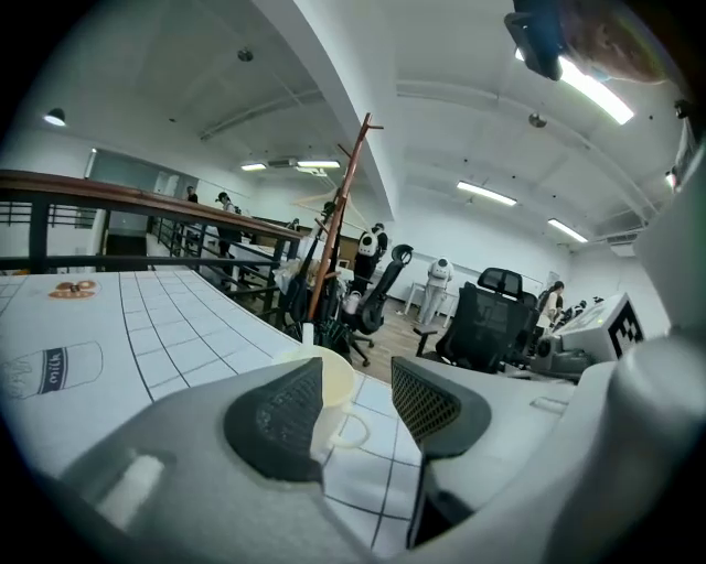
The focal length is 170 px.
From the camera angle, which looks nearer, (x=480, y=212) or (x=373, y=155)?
(x=373, y=155)

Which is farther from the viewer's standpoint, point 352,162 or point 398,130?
point 398,130

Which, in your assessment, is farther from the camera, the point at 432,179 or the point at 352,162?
the point at 432,179

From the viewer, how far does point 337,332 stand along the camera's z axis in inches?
31.43

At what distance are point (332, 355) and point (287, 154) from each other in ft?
18.524

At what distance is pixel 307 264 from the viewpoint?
769mm

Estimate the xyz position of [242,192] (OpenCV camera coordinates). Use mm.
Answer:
(-4044, -3116, 4916)

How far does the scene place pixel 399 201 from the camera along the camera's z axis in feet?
13.389

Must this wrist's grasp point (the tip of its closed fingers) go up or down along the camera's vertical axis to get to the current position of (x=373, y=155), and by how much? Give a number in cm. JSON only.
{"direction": "up", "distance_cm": 147.7}

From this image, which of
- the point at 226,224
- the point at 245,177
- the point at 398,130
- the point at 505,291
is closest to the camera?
the point at 226,224

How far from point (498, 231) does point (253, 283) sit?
5361 mm

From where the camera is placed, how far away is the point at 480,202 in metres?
3.341

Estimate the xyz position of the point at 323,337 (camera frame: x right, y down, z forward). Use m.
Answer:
(-0.133, 0.251, 0.681)

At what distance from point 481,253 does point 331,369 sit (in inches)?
183.33

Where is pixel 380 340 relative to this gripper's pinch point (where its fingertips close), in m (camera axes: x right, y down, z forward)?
(0.303, 0.724, 1.888)

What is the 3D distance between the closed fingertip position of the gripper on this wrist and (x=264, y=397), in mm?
71

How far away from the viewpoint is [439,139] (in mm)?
2265

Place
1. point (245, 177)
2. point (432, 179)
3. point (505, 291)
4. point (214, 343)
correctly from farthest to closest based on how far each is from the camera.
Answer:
point (245, 177), point (432, 179), point (505, 291), point (214, 343)

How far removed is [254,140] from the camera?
130.62 inches

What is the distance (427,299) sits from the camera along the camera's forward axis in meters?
3.191

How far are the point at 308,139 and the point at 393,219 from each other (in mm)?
2846

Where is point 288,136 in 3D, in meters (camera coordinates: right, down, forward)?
(-1.575, -3.391, 3.074)

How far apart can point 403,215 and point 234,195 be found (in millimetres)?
5605

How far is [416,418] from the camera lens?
0.218 ft

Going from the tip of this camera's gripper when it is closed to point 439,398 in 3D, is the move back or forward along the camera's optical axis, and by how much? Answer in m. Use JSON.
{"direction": "back", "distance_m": 0.054}

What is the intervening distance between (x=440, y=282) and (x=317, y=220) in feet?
9.714

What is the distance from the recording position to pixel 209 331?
0.242 meters
